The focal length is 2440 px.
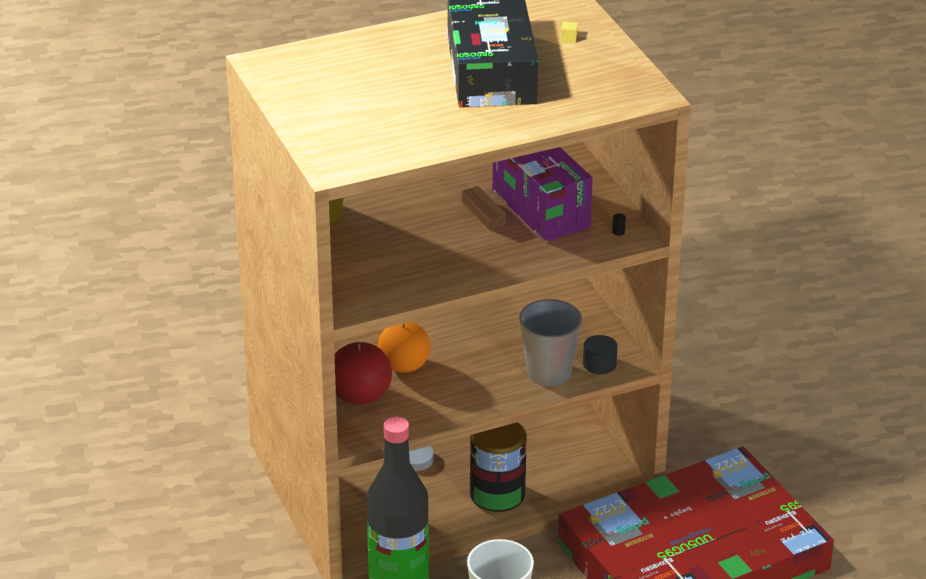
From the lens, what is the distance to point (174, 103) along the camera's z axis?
407.5 cm

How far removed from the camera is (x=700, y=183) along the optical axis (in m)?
3.890

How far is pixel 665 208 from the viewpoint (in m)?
3.014

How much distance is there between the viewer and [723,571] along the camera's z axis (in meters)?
3.099

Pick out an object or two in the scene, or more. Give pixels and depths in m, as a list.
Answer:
- bottle [397, 512]: 2.981 m
- cap [600, 354]: 3.136 m

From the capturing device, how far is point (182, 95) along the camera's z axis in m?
4.095

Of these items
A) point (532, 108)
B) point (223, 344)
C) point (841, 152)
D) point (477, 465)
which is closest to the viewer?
point (532, 108)

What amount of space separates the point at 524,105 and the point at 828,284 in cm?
92.4

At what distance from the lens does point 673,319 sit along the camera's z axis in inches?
122.32

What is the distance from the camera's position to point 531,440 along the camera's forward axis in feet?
11.022

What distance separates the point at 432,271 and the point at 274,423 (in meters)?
0.368

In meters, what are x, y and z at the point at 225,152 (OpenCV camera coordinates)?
(-0.385, -0.222, 3.957)

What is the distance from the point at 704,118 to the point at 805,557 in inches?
43.36

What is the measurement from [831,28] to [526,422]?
1.226 m

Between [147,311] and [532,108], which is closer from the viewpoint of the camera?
[532,108]

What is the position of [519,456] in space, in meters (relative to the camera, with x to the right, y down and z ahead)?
(0.073, 0.218, 3.193)

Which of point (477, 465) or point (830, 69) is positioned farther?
point (830, 69)

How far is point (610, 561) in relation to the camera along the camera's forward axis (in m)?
3.112
